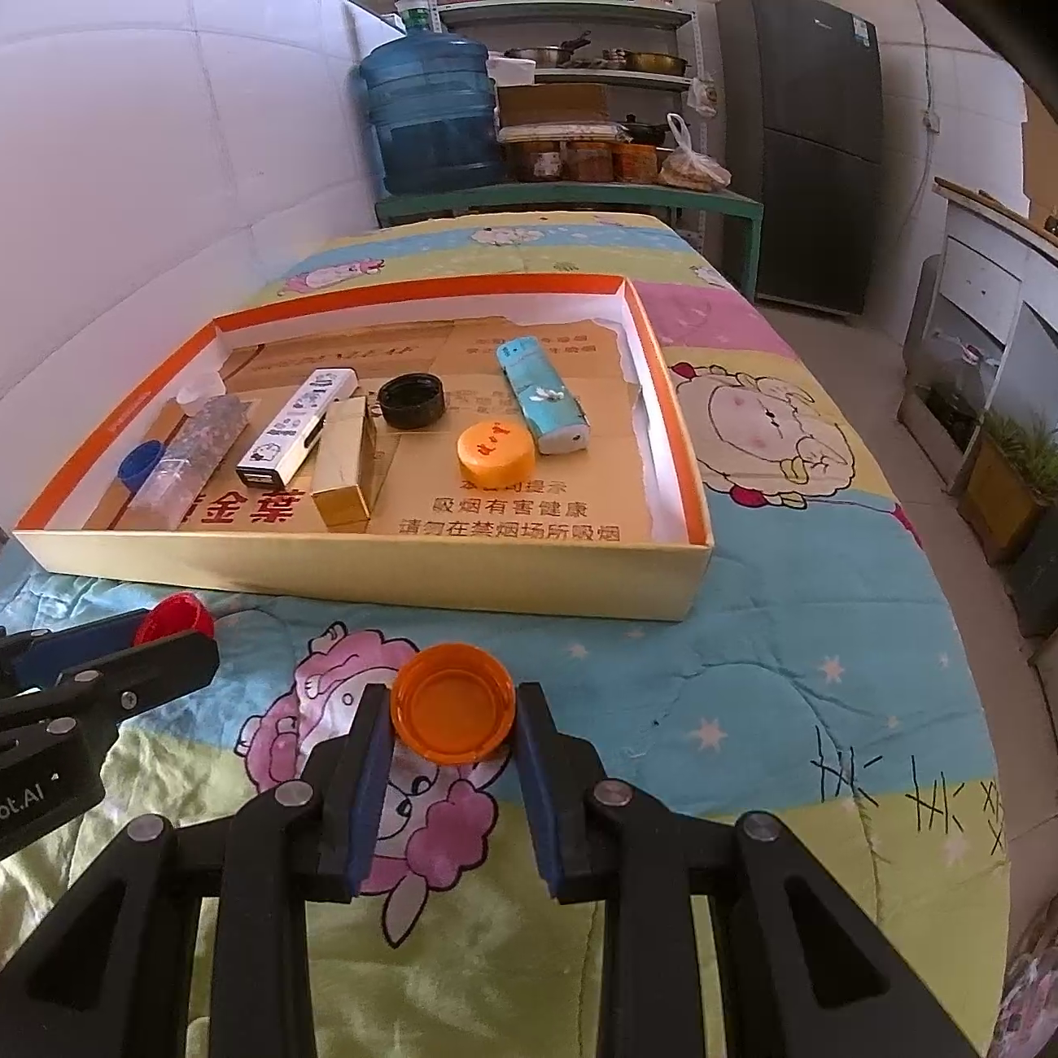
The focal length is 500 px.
**Question:** I'm wondering whether the orange cap near <453, 696> is less wide than 70mm. Reply YES or NO.
**Answer:** YES

**Question:** Distance of the orange-rimmed cardboard tray from the lens?
**Answer:** Approximately 130mm

